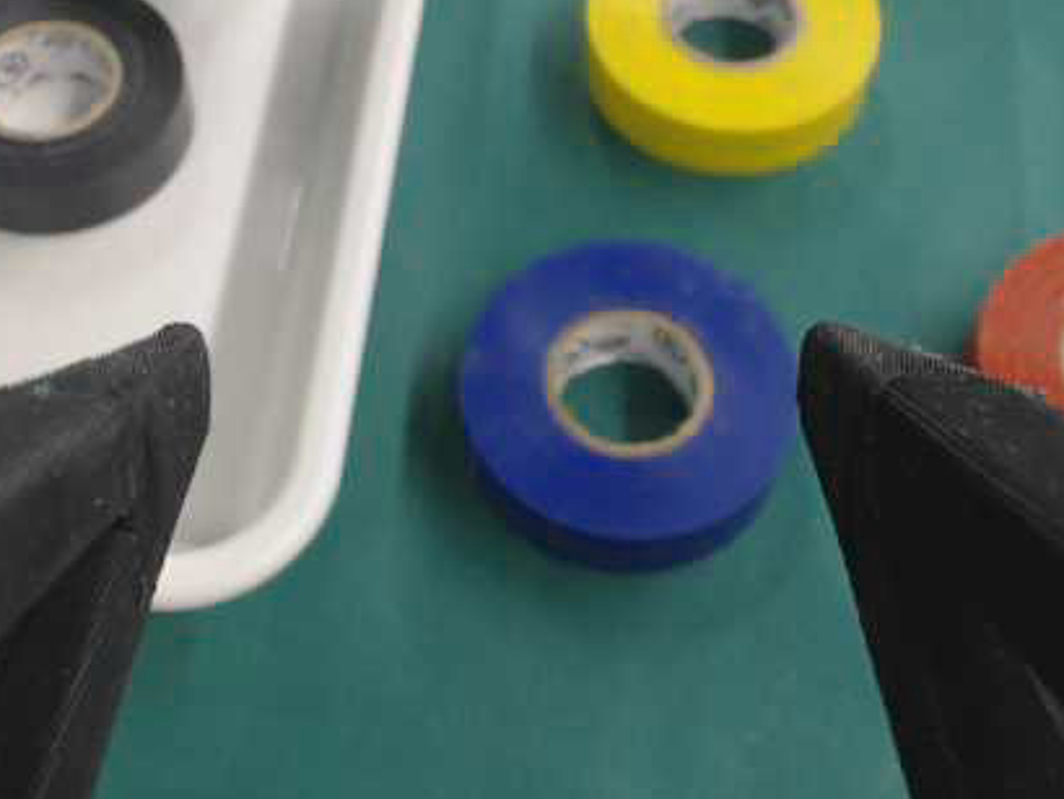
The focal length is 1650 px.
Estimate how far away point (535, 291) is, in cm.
37.4
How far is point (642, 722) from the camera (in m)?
0.340
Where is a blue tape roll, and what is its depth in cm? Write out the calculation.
Location: (605, 504)
Endpoints: (476, 330), (773, 479)
Span in the image = √((773 − 476)² + (479 − 330)²) = 332 px
True span ≈ 7.3 cm
Depth = focal length × true span / span in the image = 1650 × 7.3 / 332 = 36.3 cm
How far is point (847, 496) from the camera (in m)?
0.147
